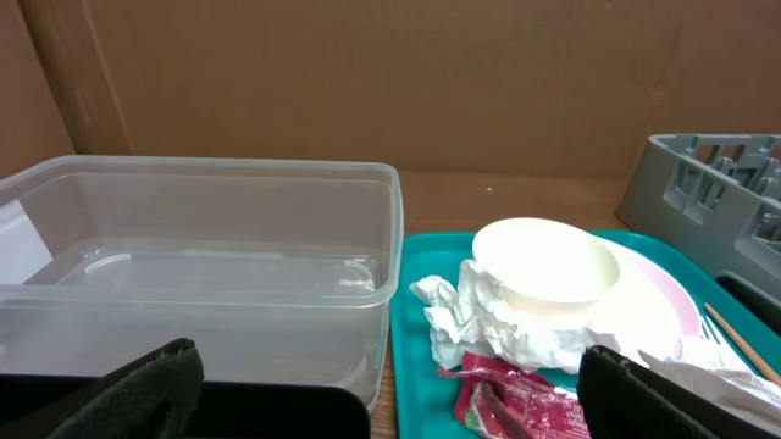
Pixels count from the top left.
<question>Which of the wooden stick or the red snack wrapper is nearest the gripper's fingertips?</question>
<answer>red snack wrapper</answer>
